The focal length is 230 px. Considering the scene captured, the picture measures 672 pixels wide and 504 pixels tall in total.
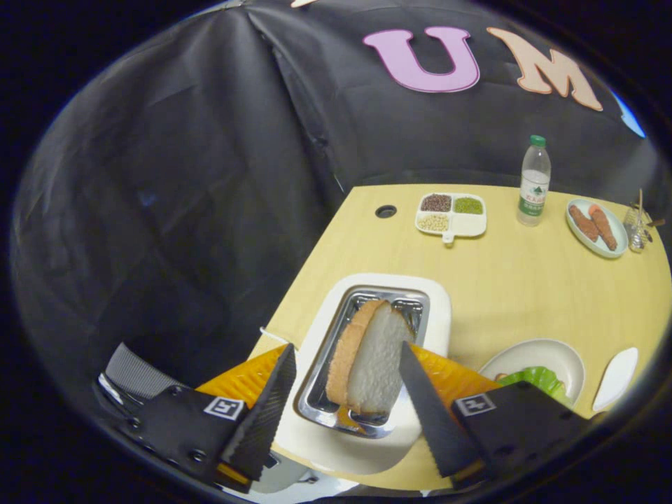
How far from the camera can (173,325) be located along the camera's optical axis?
0.575m

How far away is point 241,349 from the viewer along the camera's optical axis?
0.794 meters

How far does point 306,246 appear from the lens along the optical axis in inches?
34.15

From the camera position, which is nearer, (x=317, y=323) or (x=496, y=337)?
(x=317, y=323)

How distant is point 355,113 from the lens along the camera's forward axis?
0.623 metres

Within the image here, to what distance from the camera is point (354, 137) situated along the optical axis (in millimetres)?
695

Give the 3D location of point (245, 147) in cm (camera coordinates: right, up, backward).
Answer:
(-28.2, 36.7, -59.6)

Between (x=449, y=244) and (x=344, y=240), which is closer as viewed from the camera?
(x=449, y=244)

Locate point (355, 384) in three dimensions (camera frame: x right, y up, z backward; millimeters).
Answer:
(10, -85, -108)

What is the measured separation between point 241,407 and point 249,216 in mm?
708

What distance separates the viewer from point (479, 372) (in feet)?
0.716

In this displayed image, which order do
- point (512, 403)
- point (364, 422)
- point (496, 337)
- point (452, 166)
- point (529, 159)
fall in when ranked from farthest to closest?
point (452, 166)
point (529, 159)
point (496, 337)
point (364, 422)
point (512, 403)

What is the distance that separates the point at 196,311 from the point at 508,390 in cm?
80.8

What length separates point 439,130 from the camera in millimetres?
569

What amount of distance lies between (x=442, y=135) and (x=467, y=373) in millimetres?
746

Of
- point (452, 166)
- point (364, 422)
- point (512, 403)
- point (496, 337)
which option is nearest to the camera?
point (512, 403)

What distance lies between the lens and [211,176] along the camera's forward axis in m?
0.563

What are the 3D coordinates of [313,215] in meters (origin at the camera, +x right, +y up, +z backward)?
(-0.082, 0.151, -0.829)

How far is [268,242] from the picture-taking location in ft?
2.533

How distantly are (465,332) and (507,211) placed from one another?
0.382m

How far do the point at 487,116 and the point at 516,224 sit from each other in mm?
404

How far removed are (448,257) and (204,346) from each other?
0.838 meters

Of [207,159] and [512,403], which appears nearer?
[512,403]
